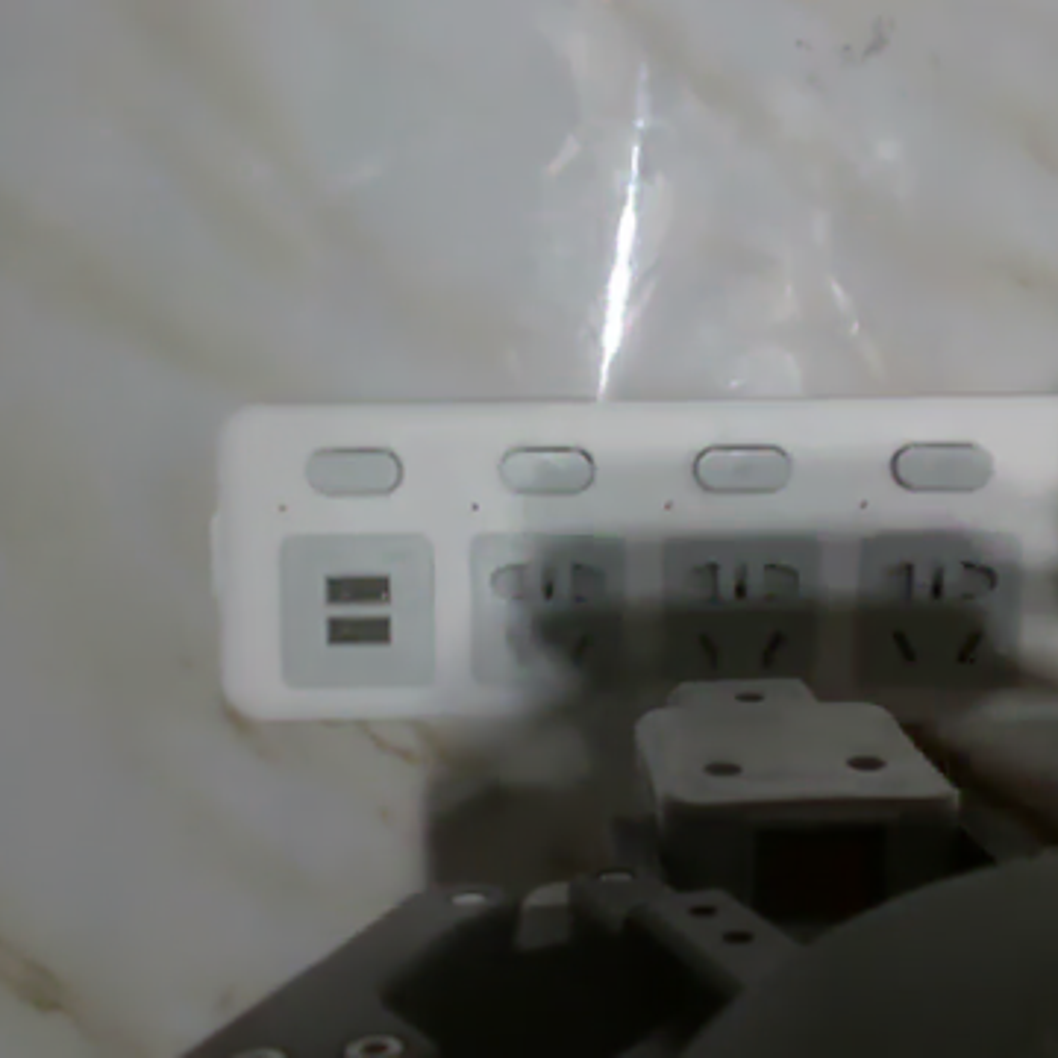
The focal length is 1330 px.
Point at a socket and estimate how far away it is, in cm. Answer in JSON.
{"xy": [739, 577], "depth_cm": 28.4}
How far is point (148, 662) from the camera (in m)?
0.32
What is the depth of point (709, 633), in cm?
28.5
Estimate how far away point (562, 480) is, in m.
0.28
